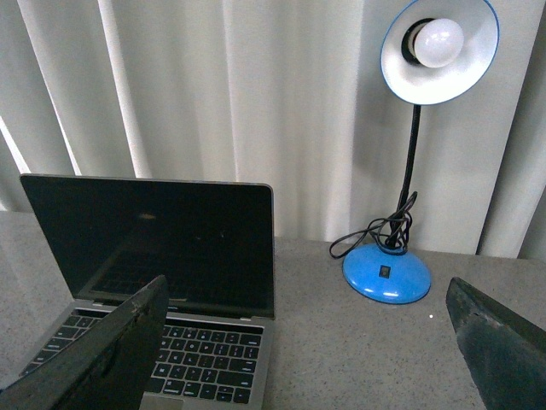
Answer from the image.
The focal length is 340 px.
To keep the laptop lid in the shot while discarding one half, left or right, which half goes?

right

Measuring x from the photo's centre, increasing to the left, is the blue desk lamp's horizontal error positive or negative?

negative

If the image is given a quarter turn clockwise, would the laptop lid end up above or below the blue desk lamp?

above

